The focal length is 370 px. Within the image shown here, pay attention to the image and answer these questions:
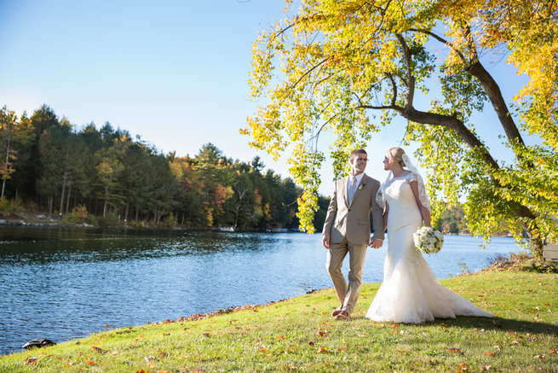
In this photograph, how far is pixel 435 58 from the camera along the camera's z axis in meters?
13.2

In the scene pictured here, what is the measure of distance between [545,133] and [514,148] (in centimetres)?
87

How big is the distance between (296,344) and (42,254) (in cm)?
2419

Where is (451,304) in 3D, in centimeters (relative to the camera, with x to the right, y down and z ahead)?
(279, 190, 593)

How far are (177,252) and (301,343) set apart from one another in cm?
2870

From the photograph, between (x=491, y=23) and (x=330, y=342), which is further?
(x=491, y=23)

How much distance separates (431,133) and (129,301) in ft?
43.1

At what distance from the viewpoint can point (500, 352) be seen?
4121 millimetres

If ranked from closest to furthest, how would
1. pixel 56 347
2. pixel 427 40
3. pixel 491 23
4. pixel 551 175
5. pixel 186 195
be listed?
pixel 56 347 < pixel 551 175 < pixel 491 23 < pixel 427 40 < pixel 186 195

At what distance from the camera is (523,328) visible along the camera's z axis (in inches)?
211

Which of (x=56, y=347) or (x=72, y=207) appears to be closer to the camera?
(x=56, y=347)

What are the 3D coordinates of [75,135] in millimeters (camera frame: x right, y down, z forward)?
(-35473, -8905, 64125)

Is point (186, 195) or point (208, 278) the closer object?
point (208, 278)

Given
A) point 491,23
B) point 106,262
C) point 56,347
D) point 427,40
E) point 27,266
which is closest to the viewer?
point 56,347

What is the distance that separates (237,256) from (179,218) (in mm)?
45028

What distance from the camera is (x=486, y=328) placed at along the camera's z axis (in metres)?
5.26

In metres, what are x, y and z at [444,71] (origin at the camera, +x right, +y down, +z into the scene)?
(6.00, -4.17, 13.35)

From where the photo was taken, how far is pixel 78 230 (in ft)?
145

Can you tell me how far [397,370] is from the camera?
3.50 metres

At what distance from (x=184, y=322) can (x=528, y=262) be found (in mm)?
14570

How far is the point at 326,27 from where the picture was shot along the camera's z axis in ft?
35.6

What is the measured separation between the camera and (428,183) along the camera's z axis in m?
13.9

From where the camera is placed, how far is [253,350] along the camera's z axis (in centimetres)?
437
